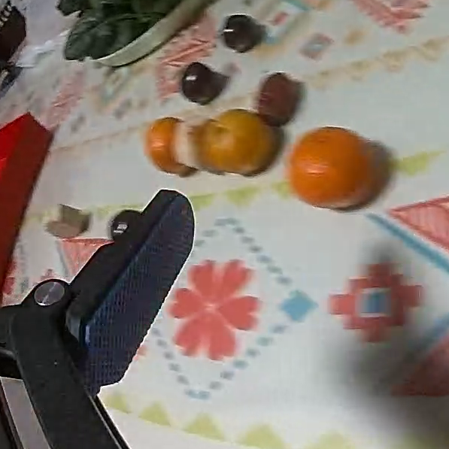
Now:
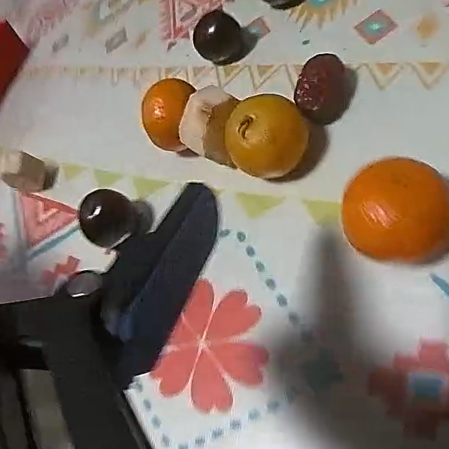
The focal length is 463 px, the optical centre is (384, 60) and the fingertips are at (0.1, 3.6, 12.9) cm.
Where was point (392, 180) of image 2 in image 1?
[317, 143]
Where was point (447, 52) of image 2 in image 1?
[370, 51]
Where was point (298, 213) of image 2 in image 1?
[270, 194]
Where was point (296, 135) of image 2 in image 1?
[258, 135]
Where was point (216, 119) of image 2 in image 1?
[200, 137]
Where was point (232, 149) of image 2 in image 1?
[213, 155]
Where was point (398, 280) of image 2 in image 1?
[344, 224]
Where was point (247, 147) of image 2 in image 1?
[221, 149]
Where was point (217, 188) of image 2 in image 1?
[211, 192]
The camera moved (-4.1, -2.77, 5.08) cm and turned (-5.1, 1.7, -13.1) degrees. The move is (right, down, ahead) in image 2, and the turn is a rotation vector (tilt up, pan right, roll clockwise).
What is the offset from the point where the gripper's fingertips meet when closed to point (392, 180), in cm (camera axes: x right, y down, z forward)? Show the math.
Match in image 1: (317, 143)
Lens distortion: small
With the camera's turn undone = (317, 143) rotated by (5.1, -1.7, 13.1) degrees = (291, 83)
Disparity in x = 291 - 392 = -101 px
Pixels from centre = 291 - 384 = -93 px
Depth = (focal length · move right - pixels from centre · move ahead) / disparity = (463 · (-4.1) - (-93) · 5.08) / (-101) = (-1898.3 - (-472.44)) / (-101) = -1425.86 / (-101) = 14.1 cm
Right of the camera = (x - centre x) · depth / focal length = (392 - 384) · 14.1 / 463 = 0.2 cm
Down from the camera = (y - centre y) · depth / focal length = (180 - 60) · 14.1 / 463 = 3.7 cm
Offset = (right, down, depth) - fingertips = (0.2, 3.7, 14.1) - (0.1, 3.6, 12.9) = (0.1, 0.1, 1.2) cm
Is that point where the fingertips would close? maybe
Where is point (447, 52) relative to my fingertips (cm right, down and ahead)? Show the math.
Match in image 1: (370, 51)
Lens distortion: small
With the camera's turn undone = (370, 51) rotated by (5.1, -1.7, 13.1) degrees = (363, 5)
Disparity in x = 363 - 447 = -84 px
Pixels from centre = 363 - 384 = -21 px
Depth = (focal length · move right - pixels from centre · move ahead) / disparity = (463 · (-4.1) - (-21) · 5.08) / (-84) = (-1898.3 - (-106.68)) / (-84) = -1791.62 / (-84) = 21.3 cm
Right of the camera = (x - centre x) · depth / focal length = (447 - 384) · 21.3 / 463 = 2.9 cm
Down from the camera = (y - centre y) · depth / focal length = (52 - 60) · 21.3 / 463 = -0.4 cm
Offset = (right, down, depth) - fingertips = (2.9, -0.4, 21.3) - (0.1, 3.6, 12.9) = (2.8, -4.0, 8.4) cm
Is that point where the fingertips would close? no
